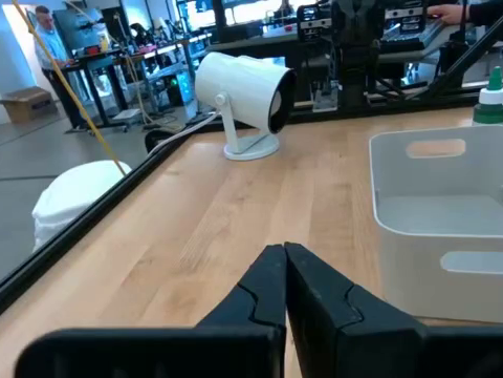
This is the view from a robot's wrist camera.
Operator: Which way should the green-tipped bottle @ (493, 102) slide to reach the nearer side edge of the photo, left or right? Answer in JSON.
Robot: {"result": "right"}
Operator: Which side of centre would the green-tipped bottle @ (493, 102) appear on in a copy of this photo wrongly mirrored left-to-right once, right or left? Answer in JSON.
Robot: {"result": "left"}
